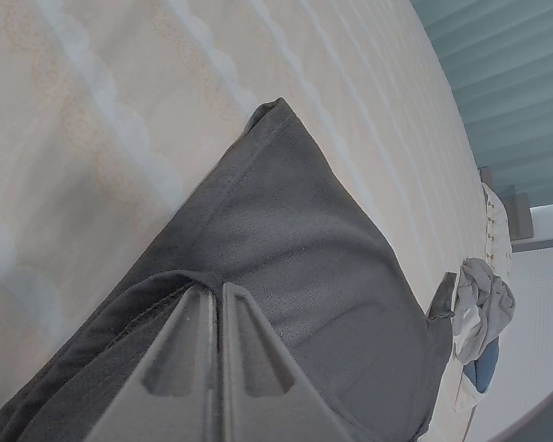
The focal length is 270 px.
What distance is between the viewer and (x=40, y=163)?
0.271 ft

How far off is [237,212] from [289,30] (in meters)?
0.176

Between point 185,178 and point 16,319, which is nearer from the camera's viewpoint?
point 16,319

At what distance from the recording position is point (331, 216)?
20.6 centimetres

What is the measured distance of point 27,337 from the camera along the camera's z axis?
81 mm

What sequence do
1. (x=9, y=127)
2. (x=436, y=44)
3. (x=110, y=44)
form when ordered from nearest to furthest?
(x=9, y=127) < (x=110, y=44) < (x=436, y=44)

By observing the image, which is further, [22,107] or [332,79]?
[332,79]

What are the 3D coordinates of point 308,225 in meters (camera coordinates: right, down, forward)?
(0.021, 0.003, 0.187)

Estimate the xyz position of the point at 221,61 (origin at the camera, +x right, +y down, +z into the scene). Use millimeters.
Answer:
(-32, -100, 151)

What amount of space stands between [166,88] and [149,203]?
0.205ft

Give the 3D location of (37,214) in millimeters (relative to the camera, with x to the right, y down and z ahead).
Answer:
(-93, 3, 83)

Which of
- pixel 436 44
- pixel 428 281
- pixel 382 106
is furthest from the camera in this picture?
pixel 436 44

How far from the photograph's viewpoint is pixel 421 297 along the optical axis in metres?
0.391

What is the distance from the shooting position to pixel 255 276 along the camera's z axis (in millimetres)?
155

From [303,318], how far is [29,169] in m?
0.170

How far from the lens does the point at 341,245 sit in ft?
0.705

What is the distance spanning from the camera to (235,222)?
14.7 cm

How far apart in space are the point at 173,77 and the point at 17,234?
11.0cm

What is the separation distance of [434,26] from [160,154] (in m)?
1.539

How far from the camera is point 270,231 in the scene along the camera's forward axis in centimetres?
16.2

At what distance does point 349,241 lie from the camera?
0.727ft

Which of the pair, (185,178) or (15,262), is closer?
(15,262)

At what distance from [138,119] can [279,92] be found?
0.114m
